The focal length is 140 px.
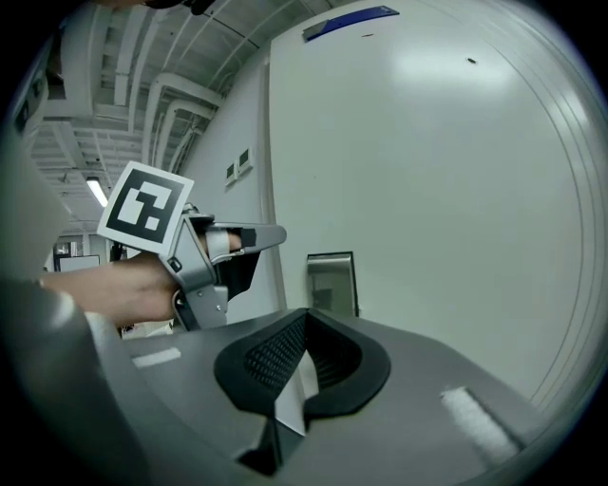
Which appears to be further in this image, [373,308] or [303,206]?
[303,206]

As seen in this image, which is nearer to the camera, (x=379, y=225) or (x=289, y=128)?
(x=379, y=225)

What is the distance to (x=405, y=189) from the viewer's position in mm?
150

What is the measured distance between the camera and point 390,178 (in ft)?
0.519

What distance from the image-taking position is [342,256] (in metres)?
0.192

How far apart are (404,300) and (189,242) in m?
0.235

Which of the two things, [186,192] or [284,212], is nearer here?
[186,192]

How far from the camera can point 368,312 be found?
178 mm

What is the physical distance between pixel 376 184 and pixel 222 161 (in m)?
0.720

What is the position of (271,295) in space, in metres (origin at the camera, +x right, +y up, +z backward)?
(-0.109, -0.173, -0.410)

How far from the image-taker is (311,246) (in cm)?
21.9

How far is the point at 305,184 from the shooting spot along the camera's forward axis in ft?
0.719

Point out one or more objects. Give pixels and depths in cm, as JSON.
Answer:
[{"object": "lock plate", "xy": [332, 281], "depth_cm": 19.9}]

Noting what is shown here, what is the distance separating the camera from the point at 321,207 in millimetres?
207

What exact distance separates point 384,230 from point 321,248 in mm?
90

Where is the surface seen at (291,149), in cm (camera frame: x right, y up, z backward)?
(-2.9, 16.1, -23.1)

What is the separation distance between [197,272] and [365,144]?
0.241m

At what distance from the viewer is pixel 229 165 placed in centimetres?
53.7
